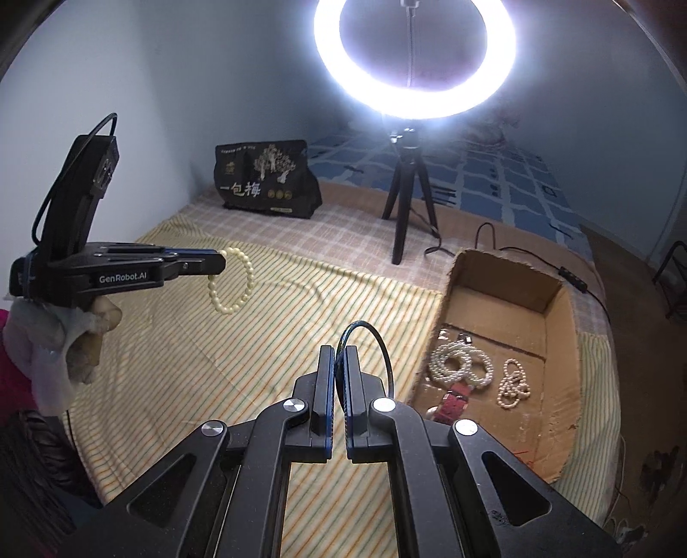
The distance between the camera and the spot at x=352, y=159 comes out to 30 inches.
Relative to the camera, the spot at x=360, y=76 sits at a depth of 11 inches.
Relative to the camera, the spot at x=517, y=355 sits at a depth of 10 inches.
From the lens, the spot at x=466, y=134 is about 33 inches away.
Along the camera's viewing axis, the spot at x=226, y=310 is 9 inches out.
